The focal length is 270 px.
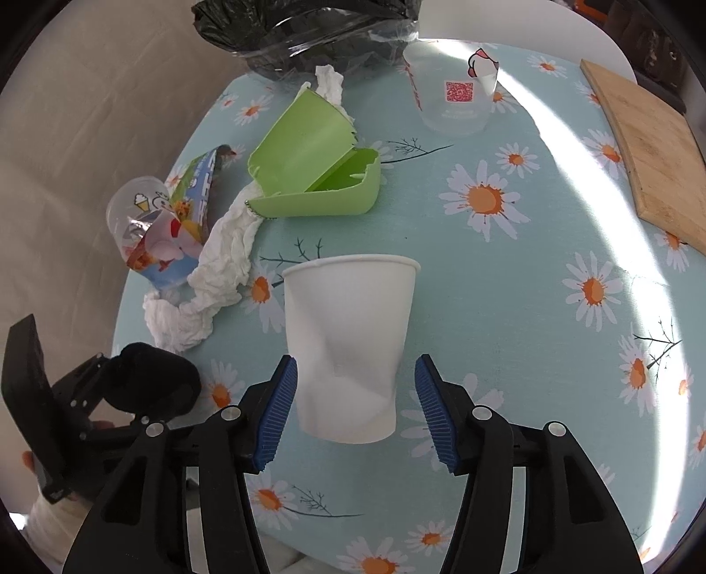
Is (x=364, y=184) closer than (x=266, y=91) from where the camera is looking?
Yes

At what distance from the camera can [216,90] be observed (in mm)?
526

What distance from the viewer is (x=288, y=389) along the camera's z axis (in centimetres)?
10.1

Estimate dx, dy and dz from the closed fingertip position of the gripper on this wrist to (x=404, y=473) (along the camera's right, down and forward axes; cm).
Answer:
(3.3, 7.9, 1.5)

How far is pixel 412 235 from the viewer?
0.594 ft

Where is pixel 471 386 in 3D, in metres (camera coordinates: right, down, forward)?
(0.072, 0.056, 0.147)

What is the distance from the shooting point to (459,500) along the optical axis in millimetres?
128

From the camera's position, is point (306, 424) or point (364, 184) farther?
point (364, 184)

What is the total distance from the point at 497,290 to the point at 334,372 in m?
0.112

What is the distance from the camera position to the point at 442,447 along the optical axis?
0.075 m

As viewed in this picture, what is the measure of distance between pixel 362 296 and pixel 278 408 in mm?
57

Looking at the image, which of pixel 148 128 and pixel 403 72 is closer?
pixel 403 72

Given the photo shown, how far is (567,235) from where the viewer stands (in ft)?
0.471

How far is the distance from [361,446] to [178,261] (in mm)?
216

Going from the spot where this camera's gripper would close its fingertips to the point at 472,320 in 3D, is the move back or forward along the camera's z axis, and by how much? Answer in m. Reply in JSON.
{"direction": "forward", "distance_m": 0.026}

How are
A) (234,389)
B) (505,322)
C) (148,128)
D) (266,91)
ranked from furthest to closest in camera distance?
(148,128)
(266,91)
(234,389)
(505,322)

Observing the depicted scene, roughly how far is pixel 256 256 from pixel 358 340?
144 millimetres

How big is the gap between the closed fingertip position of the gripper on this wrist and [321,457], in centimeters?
8.8

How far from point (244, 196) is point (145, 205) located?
0.095 metres

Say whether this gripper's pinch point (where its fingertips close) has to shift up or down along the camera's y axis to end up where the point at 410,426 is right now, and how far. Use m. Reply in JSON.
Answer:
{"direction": "down", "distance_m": 0.046}

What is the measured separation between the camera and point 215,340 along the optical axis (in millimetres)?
216

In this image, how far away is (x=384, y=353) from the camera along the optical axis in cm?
11.9

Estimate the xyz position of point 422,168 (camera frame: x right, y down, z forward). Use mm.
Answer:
(54, -98, 191)

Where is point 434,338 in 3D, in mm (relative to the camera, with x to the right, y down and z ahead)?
(51, 28, 161)

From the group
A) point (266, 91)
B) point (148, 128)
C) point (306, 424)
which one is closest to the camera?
point (306, 424)

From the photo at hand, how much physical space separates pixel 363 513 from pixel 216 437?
146 mm

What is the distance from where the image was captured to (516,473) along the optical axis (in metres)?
0.121
